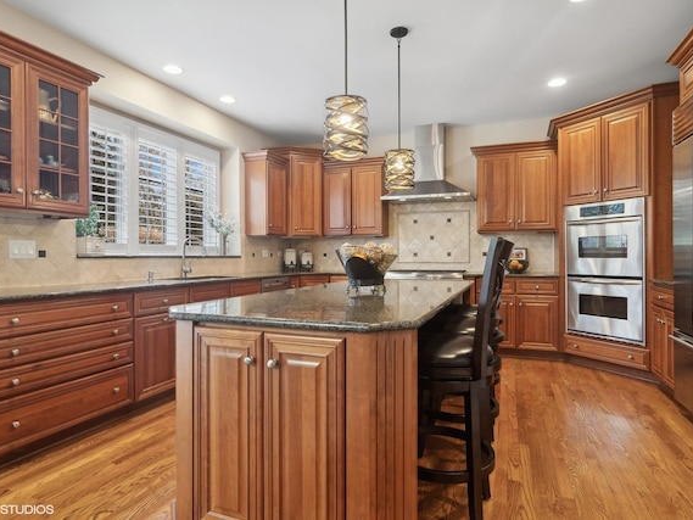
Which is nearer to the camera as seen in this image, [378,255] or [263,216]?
[378,255]

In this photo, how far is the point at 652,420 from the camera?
9.20 feet

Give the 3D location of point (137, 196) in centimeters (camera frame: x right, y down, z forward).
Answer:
(-195, -59, 386)

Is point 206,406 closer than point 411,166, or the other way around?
point 206,406

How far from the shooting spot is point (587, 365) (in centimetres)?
419

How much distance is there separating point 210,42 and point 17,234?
1924 millimetres

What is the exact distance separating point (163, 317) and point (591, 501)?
287 centimetres

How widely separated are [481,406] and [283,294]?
111 cm

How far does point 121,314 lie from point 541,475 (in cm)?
270

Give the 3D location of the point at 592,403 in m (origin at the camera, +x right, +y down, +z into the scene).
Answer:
(1.83, 1.07, 3.12)

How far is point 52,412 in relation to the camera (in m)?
2.39

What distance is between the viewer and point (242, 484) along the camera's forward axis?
58.6 inches

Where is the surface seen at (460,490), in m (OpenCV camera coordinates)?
(0.54, 1.09, 1.97)

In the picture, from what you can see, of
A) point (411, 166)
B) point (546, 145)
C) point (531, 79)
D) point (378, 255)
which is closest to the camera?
point (378, 255)

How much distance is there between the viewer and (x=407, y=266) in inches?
219

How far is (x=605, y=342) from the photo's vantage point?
3.93 meters

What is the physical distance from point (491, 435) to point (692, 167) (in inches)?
79.5

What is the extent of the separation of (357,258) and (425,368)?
0.78m

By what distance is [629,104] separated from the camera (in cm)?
372

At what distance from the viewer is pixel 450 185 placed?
503cm

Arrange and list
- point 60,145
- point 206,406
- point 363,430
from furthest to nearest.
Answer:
point 60,145 → point 206,406 → point 363,430

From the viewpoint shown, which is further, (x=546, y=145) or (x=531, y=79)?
(x=546, y=145)

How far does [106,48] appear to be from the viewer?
3.22 metres
